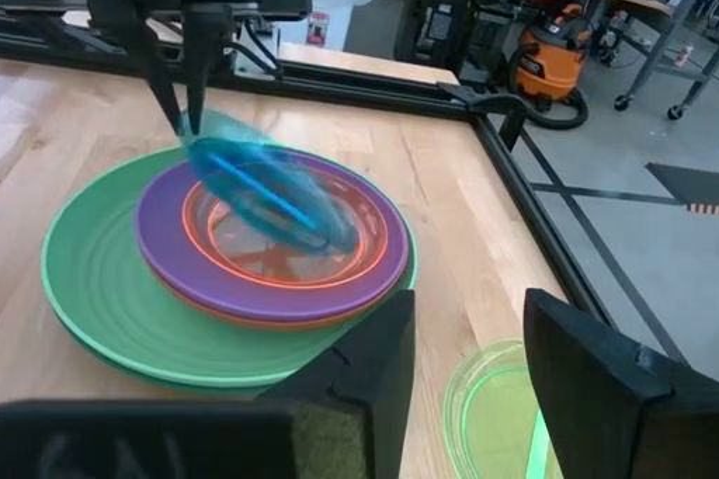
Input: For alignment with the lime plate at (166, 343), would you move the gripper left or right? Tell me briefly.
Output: The lime plate at (166, 343) lies to the gripper's left.
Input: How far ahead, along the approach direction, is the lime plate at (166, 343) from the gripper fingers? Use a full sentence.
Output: Along the gripper's pointing direction, the lime plate at (166, 343) lies ahead of the fingertips by 14.6 centimeters.
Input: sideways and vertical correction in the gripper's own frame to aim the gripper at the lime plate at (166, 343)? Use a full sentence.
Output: Move the gripper 17.3 centimeters to the left and 11.2 centimeters down.
